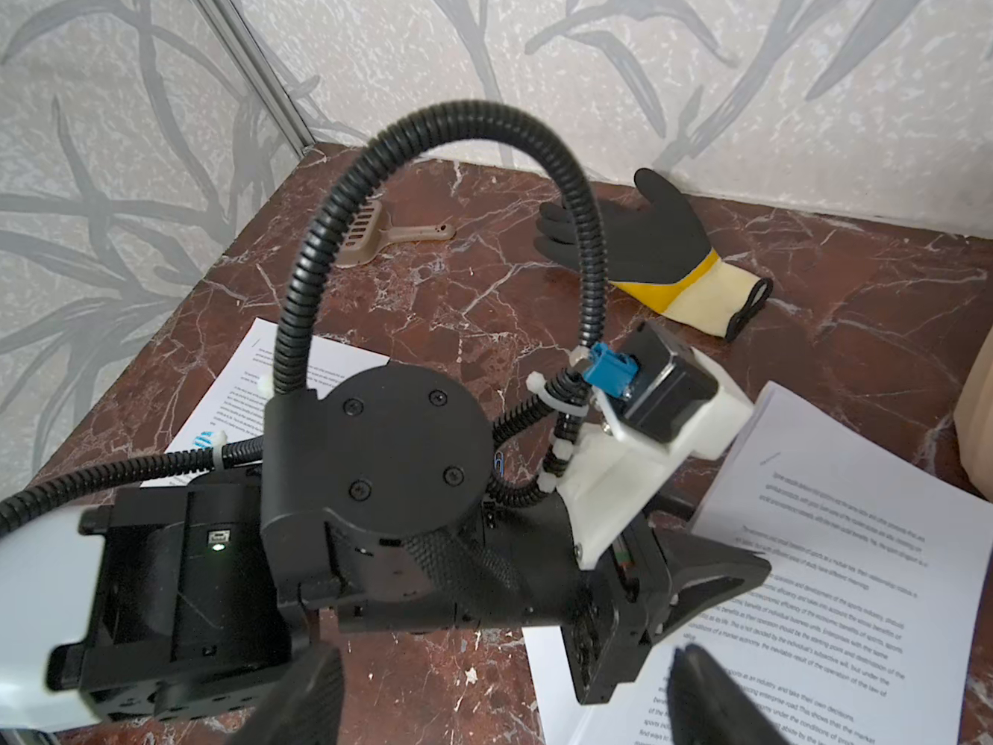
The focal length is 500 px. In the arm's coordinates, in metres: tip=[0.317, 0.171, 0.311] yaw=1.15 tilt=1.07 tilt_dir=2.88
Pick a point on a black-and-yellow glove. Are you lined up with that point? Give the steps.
Black-and-yellow glove: pixel (670, 269)
Where the gripper would land, going straight down: (627, 716)
Offset right in the image ≈ 0.082 m
Offset up in the image ≈ 0.331 m
Image right, in the arm's axes = (cos(yaw), sin(yaw)) = (cos(1.15), sin(1.15)) = (0.408, 0.913)
Image up, in the arm's axes = (-sin(yaw), cos(yaw)) = (-0.913, 0.408)
Move = offset right · image right + offset up · image up = 0.082 · (0.408, 0.913) + 0.331 · (-0.913, 0.408) = (-0.269, 0.210) m
Goal = tip + move = (0.317, 0.171) + (-0.269, 0.210) = (0.048, 0.381) m
Distance to move = √((-0.269)² + 0.210²) = 0.341 m
Lined up (within 0.02 m)? 0.341 ≥ 0.02, so no
